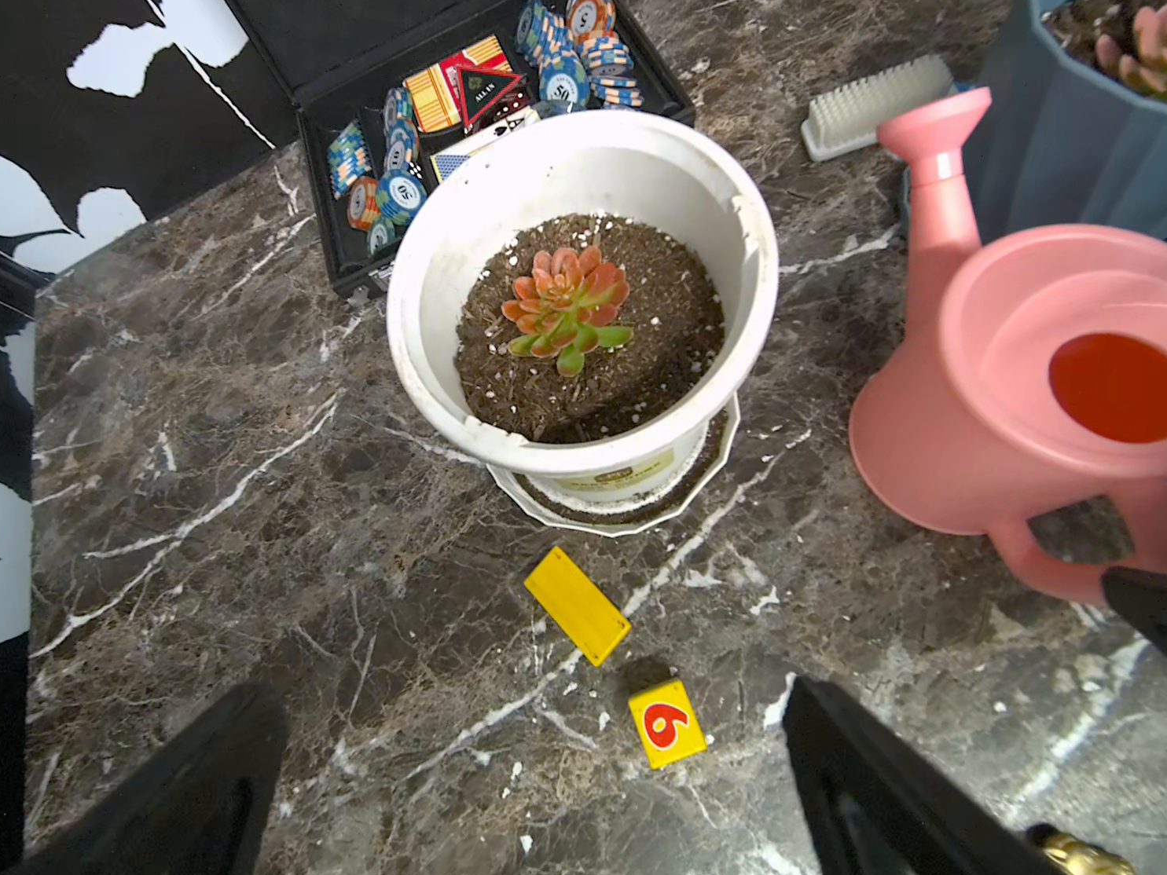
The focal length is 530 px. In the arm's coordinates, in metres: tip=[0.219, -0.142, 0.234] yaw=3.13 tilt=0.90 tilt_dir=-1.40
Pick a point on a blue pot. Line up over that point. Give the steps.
Blue pot: pixel (1097, 145)
Where the gripper would land: (619, 670)
Offset right in the picture: about 0.223 m
Offset up in the picture: about 0.193 m
Picture right, in the arm's axes = (cos(yaw), sin(yaw)) = (cos(3.13), sin(3.13)) = (-1.000, 0.012)
Picture up, in the arm's axes = (-sin(yaw), cos(yaw)) = (-0.012, -1.000)
Move = offset right * picture right + offset up * picture up = 0.223 * (-1.000, 0.012) + 0.193 * (-0.012, -1.000) = (-0.225, -0.190) m
New position = tip + move = (0.219, -0.142) + (-0.225, -0.190) = (-0.006, -0.332) m
Length of the move = sqrt((-0.225)^2 + (-0.190)^2) = 0.294 m
Lined up before the move (within 0.02 m)? 0.294 >= 0.02, so no
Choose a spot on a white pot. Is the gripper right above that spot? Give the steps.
White pot: pixel (412, 356)
Where the gripper would land: (619, 670)
Offset right in the picture: about -0.069 m
Offset up in the picture: about 0.117 m
Picture right, in the arm's axes = (cos(yaw), sin(yaw)) = (cos(3.13), sin(3.13)) = (-1.000, 0.012)
Picture up, in the arm's axes = (-sin(yaw), cos(yaw)) = (-0.012, -1.000)
Move = offset right * picture right + offset up * picture up = -0.069 * (-1.000, 0.012) + 0.117 * (-0.012, -1.000) = (0.068, -0.118) m
New position = tip + move = (0.219, -0.142) + (0.068, -0.118) = (0.287, -0.260) m
Length of the move = sqrt(0.068^2 + (-0.118)^2) = 0.136 m
Lined up (within 0.02 m)? 0.136 >= 0.02, so no
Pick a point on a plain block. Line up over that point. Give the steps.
Plain block: pixel (575, 605)
Where the gripper would land: (619, 670)
Offset right in the picture: about -0.021 m
Offset up in the picture: about 0.031 m
Picture right, in the arm's axes = (cos(yaw), sin(yaw)) = (cos(3.13), sin(3.13)) = (-1.000, 0.012)
Picture up, in the arm's axes = (-sin(yaw), cos(yaw)) = (-0.012, -1.000)
Move = offset right * picture right + offset up * picture up = -0.021 * (-1.000, 0.012) + 0.031 * (-0.012, -1.000) = (0.021, -0.031) m
New position = tip + move = (0.219, -0.142) + (0.021, -0.031) = (0.240, -0.173) m
Length of the move = sqrt(0.021^2 + (-0.031)^2) = 0.037 m
Lined up before the move (within 0.02 m)? 0.037 >= 0.02, so no
